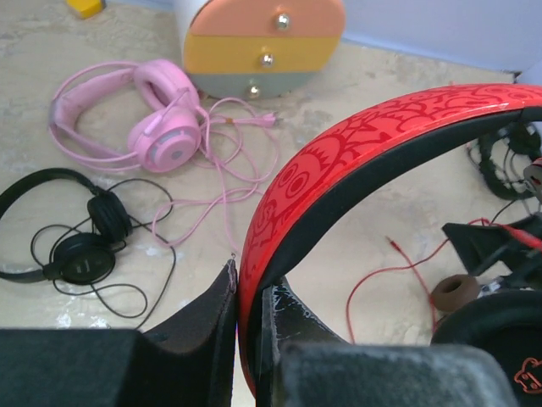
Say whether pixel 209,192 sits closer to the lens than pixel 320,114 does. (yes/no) yes
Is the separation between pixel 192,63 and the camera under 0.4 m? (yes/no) no
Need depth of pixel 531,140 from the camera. 0.747 m
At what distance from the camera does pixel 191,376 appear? 0.048 m
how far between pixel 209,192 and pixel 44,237 0.239 m
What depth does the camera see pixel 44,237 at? 0.503 m
